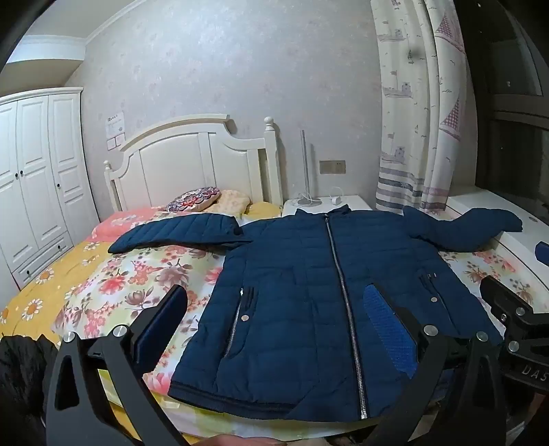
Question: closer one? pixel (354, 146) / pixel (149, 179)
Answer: Of pixel (149, 179) and pixel (354, 146), the one nearer the lens is pixel (354, 146).

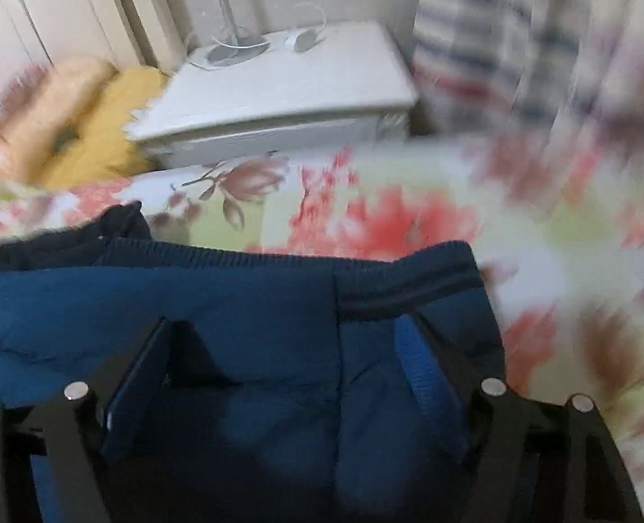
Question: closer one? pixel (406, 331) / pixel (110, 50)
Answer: Of pixel (110, 50) and pixel (406, 331), the one nearer the lens is pixel (406, 331).

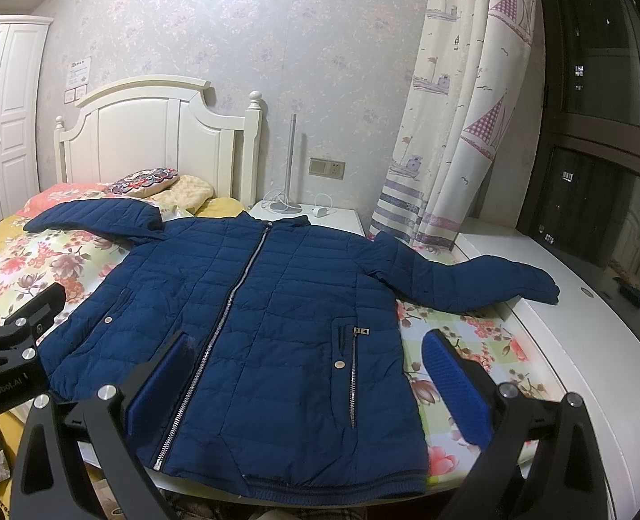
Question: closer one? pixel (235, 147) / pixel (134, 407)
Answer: Of pixel (134, 407) and pixel (235, 147), the one nearer the lens is pixel (134, 407).

